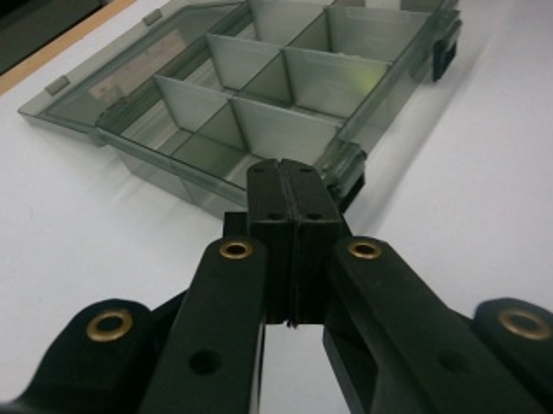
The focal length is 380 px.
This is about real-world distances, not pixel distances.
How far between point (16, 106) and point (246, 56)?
0.230 m

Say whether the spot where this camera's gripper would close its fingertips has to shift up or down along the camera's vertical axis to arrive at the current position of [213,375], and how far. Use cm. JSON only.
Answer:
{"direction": "down", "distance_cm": 2.0}

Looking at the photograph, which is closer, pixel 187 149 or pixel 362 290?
pixel 362 290

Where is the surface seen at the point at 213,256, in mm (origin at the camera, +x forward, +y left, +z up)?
(75, 13, -10)

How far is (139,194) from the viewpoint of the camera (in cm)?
22.1

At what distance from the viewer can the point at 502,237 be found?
0.164 meters

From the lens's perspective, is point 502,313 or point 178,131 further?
point 178,131

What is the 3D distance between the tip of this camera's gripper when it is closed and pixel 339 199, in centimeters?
5.9

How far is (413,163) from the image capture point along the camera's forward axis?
0.198 m

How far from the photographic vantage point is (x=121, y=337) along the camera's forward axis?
0.057 m

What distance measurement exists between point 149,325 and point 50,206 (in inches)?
8.22

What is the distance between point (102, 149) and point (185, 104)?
78mm

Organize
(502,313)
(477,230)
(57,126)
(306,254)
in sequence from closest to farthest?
(502,313) < (306,254) < (477,230) < (57,126)

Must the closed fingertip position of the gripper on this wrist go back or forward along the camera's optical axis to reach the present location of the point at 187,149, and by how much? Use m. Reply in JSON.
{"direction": "forward", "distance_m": 0.068}

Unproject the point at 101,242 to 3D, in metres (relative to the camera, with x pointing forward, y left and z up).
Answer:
(0.203, 0.098, -0.020)

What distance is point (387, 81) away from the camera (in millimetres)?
184

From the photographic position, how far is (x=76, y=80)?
0.313 metres

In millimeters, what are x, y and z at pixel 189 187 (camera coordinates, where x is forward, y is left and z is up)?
(186, 44, 10)

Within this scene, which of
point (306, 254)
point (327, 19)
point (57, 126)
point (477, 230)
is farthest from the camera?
point (57, 126)

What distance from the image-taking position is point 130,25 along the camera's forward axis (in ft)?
1.252

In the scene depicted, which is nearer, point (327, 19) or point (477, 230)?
point (477, 230)

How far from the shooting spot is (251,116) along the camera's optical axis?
194 mm

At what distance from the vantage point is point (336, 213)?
0.288 ft

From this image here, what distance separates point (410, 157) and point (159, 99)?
0.501ft

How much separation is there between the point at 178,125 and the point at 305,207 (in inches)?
7.15

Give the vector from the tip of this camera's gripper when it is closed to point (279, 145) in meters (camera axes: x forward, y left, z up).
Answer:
(0.089, 0.002, 0.035)

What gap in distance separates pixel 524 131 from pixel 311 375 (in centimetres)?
16.2
